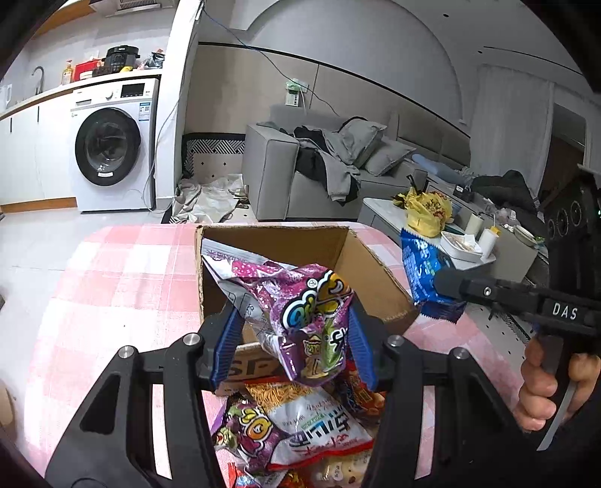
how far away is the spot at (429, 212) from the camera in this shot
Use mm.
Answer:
1177 millimeters from the camera.
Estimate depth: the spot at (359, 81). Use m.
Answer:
About 2.649 meters from the camera.
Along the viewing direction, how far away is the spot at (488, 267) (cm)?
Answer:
Its depth is about 114.3 centimeters.
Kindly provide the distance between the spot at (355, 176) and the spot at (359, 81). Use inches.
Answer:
It's about 66.6 inches.
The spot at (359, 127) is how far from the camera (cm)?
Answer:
253.1 centimeters from the camera.
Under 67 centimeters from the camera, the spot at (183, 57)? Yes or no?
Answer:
No.
